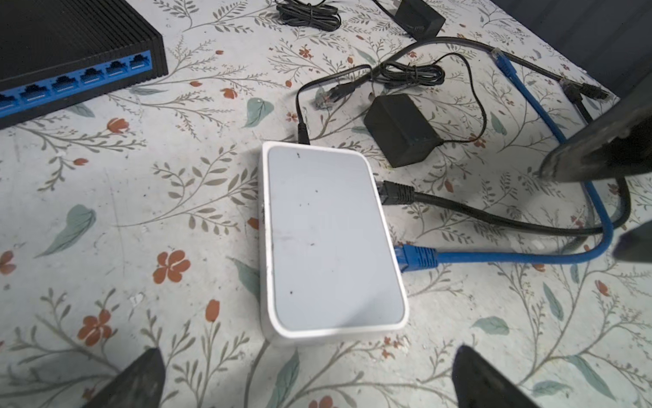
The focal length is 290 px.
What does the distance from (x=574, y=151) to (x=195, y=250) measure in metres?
0.19

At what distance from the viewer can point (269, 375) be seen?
130 mm

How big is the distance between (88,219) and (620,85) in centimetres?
76.3

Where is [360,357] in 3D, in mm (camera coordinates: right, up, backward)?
(17, -72, -149)

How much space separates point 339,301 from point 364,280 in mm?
18

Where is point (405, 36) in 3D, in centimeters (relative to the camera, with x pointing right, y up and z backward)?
(9.7, 19.3, -36.1)

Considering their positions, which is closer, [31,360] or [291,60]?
[31,360]

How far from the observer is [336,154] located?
186 mm

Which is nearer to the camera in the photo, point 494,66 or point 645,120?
point 645,120

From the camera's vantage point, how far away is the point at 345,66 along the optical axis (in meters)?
0.28

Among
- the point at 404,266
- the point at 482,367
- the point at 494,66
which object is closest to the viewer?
the point at 482,367

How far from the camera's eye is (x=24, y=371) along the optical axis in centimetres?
10.3

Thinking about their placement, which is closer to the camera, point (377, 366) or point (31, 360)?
point (31, 360)

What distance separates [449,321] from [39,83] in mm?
259

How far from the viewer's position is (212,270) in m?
0.14

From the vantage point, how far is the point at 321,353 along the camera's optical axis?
0.14m

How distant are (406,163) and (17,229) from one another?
23.6cm

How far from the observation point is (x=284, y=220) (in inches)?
5.82

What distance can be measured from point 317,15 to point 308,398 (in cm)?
30.6

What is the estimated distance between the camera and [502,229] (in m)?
0.23

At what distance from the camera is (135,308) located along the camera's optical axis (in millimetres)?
125

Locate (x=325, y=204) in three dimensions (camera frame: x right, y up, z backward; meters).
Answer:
(-0.001, 0.000, -0.163)

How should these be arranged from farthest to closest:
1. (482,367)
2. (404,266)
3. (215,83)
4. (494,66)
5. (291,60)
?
(494,66), (291,60), (215,83), (404,266), (482,367)
